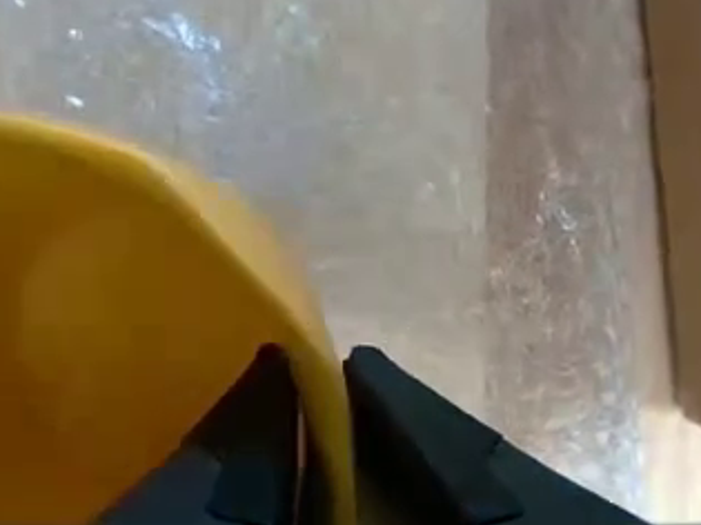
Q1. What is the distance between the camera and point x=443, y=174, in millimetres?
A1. roughly 217 mm

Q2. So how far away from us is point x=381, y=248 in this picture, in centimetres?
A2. roughly 21.2 cm

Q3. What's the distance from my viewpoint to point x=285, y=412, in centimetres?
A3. roughly 8.1 cm

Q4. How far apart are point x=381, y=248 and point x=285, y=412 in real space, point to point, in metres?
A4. roughly 0.134 m

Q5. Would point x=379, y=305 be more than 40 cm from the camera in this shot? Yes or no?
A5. no

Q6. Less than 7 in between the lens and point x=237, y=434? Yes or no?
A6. yes

